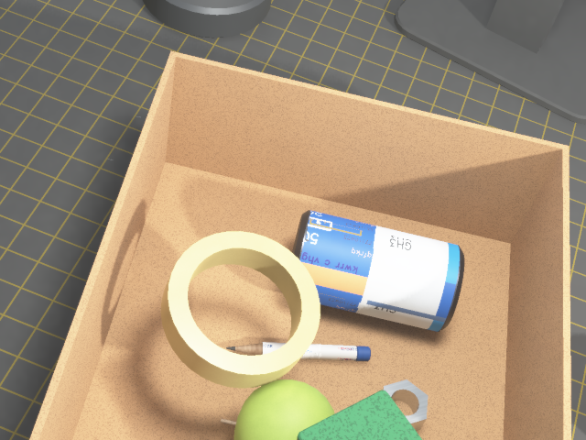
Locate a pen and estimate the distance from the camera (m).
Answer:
(313,351), 0.736 m

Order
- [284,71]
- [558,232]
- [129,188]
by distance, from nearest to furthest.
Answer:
[129,188] → [558,232] → [284,71]

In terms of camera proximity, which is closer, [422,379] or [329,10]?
[422,379]

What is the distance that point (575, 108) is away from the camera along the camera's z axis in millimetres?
946

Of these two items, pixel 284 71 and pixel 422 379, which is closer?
pixel 422 379

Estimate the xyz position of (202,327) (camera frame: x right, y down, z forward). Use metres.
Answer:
(-0.066, 0.078, 0.745)

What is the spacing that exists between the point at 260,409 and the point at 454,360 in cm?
18.7

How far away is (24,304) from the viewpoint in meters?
0.736

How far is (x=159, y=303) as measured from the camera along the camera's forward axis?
2.465 feet

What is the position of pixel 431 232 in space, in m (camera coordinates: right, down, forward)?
(0.113, 0.010, 0.836)

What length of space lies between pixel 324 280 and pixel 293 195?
12.5 centimetres

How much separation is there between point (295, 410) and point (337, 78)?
15.29 inches

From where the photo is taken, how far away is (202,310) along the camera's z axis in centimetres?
75.4

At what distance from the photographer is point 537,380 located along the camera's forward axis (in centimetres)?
67.9

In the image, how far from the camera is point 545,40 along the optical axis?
999 millimetres

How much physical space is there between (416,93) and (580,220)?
0.188 metres

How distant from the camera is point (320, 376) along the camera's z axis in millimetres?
736

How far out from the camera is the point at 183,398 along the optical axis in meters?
0.708
